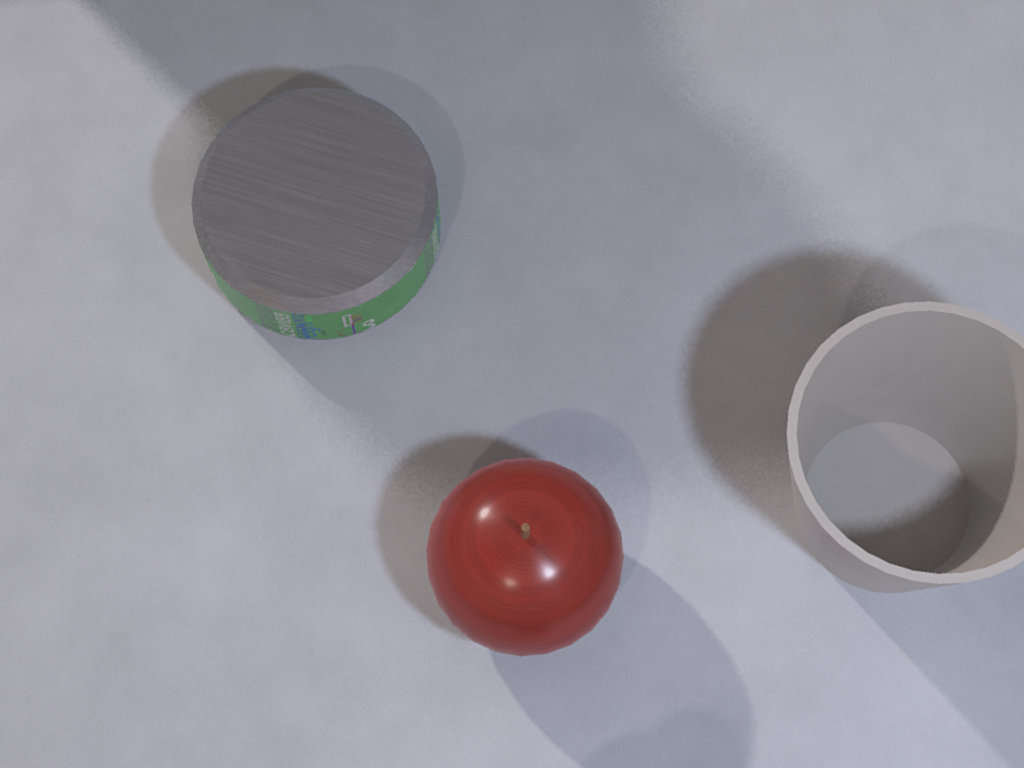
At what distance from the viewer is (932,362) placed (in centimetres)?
59.7

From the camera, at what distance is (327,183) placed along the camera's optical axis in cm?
63.2

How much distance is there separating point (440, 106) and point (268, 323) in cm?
10.8

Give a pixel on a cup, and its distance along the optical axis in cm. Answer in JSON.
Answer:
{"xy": [911, 448], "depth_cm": 63.4}

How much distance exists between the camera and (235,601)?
0.62 metres

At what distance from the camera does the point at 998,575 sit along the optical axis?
2.047 ft

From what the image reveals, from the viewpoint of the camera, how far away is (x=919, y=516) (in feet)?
2.06

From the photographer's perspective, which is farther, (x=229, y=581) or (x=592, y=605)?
(x=229, y=581)

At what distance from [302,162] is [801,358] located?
18.8cm

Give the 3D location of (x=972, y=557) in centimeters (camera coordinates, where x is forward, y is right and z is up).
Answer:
(59.3, 14.9, -5.6)

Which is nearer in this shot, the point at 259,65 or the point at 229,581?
the point at 229,581

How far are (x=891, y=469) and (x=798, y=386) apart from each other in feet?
0.28

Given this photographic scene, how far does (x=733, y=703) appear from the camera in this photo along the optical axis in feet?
2.00

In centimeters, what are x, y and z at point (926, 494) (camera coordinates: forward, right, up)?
(62.9, 14.2, -3.8)

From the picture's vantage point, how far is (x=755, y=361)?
2.126ft

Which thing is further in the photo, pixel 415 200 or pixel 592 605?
pixel 415 200

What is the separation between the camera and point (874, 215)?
2.183 feet

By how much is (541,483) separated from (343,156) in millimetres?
141
